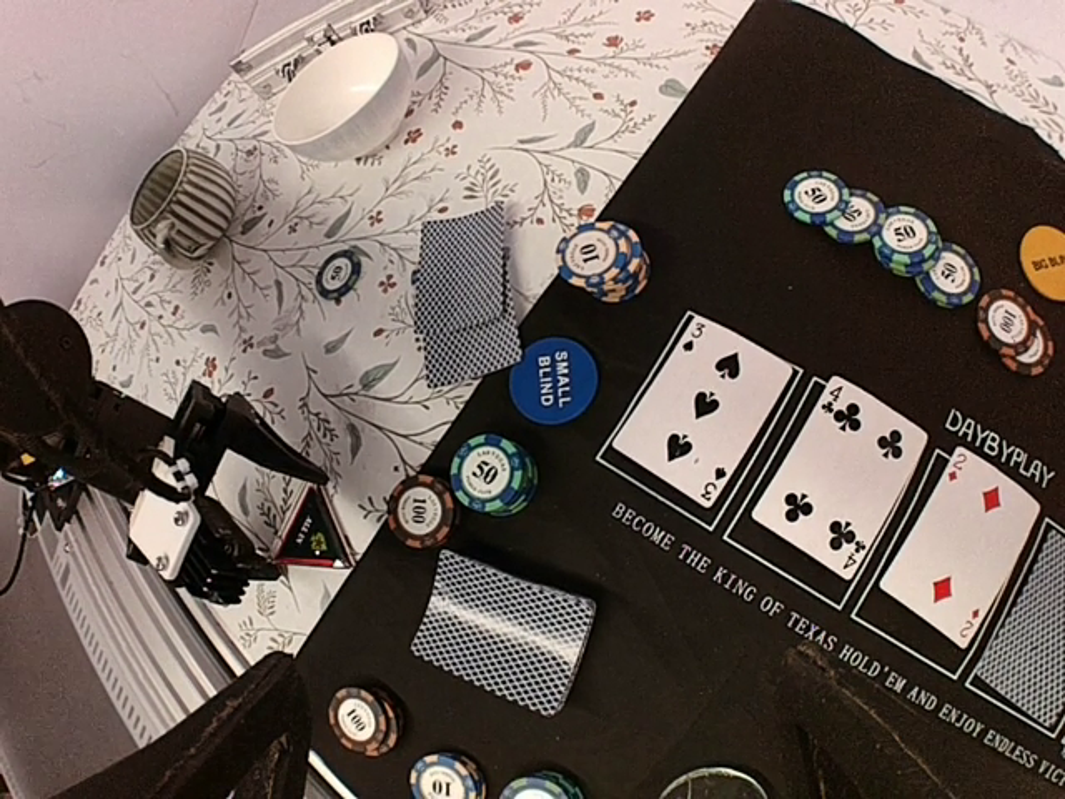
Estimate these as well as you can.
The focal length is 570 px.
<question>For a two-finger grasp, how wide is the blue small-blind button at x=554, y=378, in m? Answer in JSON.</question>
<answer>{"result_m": 0.049}</answer>
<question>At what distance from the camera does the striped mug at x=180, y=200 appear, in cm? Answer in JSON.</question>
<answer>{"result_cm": 39.2}</answer>
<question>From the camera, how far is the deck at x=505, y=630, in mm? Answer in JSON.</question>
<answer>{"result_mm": 271}</answer>
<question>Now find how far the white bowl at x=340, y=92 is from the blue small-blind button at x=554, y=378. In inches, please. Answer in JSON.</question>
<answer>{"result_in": 12.6}</answer>
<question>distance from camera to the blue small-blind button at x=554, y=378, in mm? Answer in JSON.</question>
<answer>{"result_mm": 307}</answer>
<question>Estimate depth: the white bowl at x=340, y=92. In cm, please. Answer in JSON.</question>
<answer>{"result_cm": 41.1}</answer>
